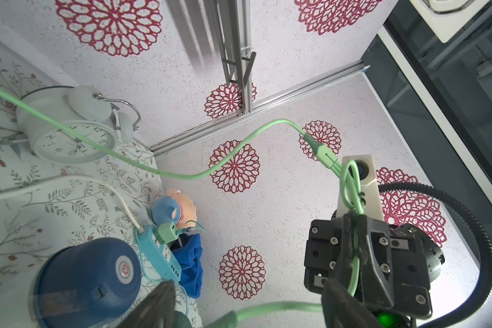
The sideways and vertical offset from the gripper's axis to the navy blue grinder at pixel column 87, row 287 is 155 millimeters to the left and 82 millimeters down.
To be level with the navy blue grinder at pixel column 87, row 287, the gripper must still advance 60 millimeters.
